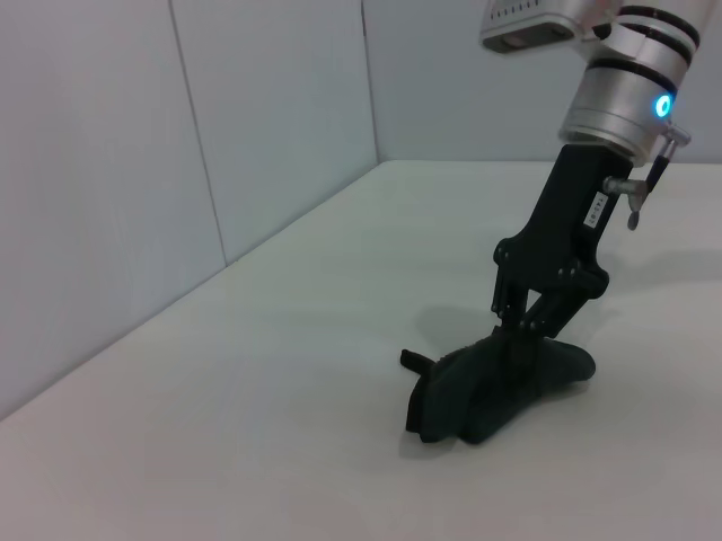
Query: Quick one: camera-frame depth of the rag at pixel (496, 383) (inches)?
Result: 17.1 inches
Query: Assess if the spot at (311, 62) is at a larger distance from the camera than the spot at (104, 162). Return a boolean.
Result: true
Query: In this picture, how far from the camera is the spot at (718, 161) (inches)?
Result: 34.1 inches
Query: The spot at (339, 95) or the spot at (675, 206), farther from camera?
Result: the spot at (339, 95)
